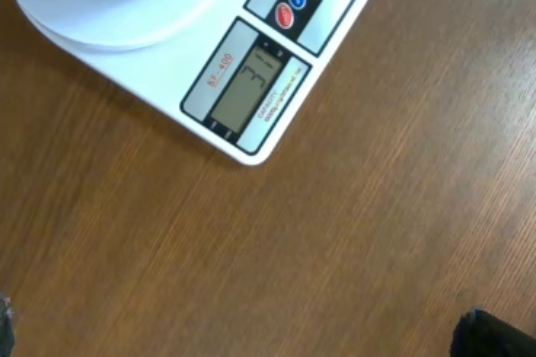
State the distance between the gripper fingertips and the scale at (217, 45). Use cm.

Approximately 22.1 centimetres

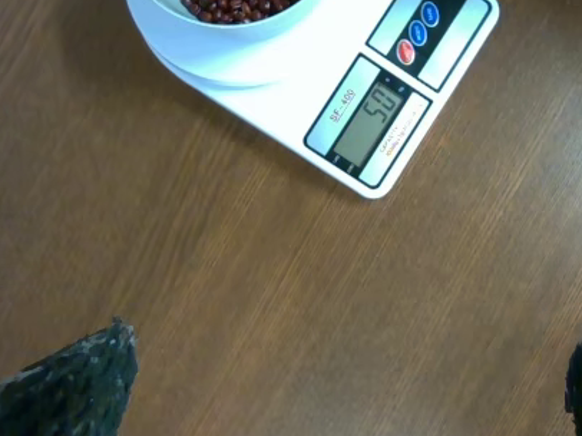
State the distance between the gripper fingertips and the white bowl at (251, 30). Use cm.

Approximately 19.9 centimetres

